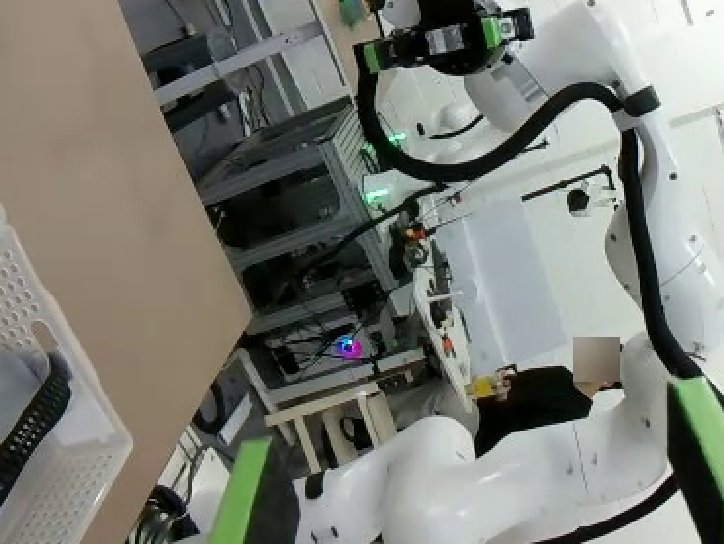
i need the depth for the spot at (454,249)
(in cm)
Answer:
Depth: 268.9 cm.
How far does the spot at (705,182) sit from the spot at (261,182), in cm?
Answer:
302.3 cm or so.
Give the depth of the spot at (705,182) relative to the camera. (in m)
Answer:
It's about 4.196 m away.
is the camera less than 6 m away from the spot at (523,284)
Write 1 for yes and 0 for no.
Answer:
1
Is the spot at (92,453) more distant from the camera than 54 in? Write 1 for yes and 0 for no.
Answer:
0
